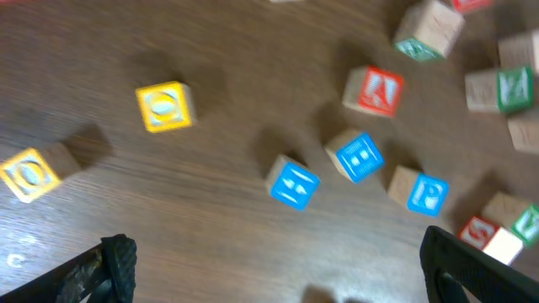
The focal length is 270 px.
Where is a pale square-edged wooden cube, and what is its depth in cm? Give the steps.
Location: (433, 23)
Edges: (404, 18), (453, 44)
Size in pixels = √((453 - 404)² + (44 - 18)²) = 55 px
Actual size ≈ 4.3 cm
Depth = focal length × actual size / size in pixels = 270 × 4.3 / 55 = 21.1 cm
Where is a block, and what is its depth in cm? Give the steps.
Location: (165, 100)
Edges: (161, 83), (171, 129)
Size in pixels = √((171 - 161)² + (129 - 83)²) = 47 px
Actual size ≈ 3.2 cm
Depth = focal length × actual size / size in pixels = 270 × 3.2 / 47 = 18.4 cm
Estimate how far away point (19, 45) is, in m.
0.201
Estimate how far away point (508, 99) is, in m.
0.219
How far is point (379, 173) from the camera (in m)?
0.252
